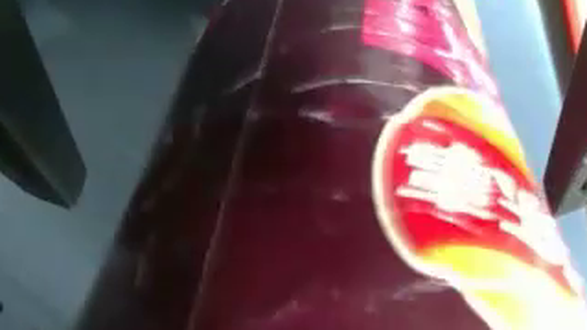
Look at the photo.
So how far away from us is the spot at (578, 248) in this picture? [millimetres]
Roughly 304 millimetres.
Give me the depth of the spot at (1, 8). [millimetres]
Roughly 101 millimetres.
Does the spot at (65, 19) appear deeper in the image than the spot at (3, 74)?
Yes.
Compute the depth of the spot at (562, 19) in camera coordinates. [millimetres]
Roughly 231 millimetres.
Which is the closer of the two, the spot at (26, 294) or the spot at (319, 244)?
The spot at (319, 244).
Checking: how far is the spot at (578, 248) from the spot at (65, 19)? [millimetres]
Roughly 267 millimetres.
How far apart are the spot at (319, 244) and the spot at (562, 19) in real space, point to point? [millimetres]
Roughly 206 millimetres.
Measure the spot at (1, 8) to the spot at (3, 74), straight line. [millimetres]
Roughly 11 millimetres.
